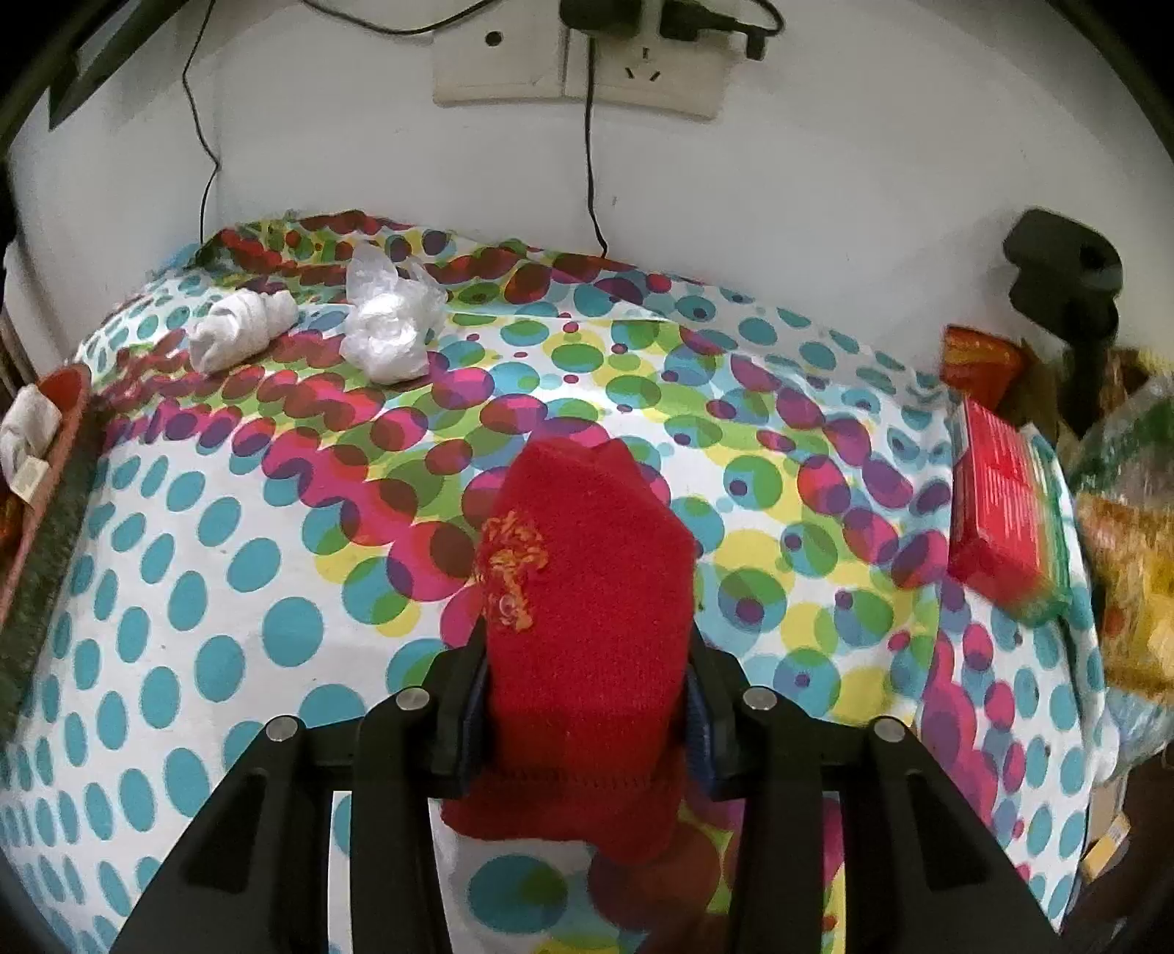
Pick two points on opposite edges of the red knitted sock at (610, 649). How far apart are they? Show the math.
Actual size ≈ 3.9 cm
Edges: (487, 633), (686, 660)
Size in pixels = √((686 − 487)² + (660 − 633)²) = 201 px
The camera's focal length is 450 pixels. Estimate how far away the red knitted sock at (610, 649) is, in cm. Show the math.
Distance from the camera = focal length × actual size ÷ size in pixels = 450 × 3.9 ÷ 201 = 8.7 cm
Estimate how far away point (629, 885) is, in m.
0.085
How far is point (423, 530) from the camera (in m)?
0.147
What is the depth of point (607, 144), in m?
0.201
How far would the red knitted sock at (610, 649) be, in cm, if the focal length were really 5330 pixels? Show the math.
Distance from the camera = focal length × actual size ÷ size in pixels = 5330 × 3.9 ÷ 201 = 103.4 cm
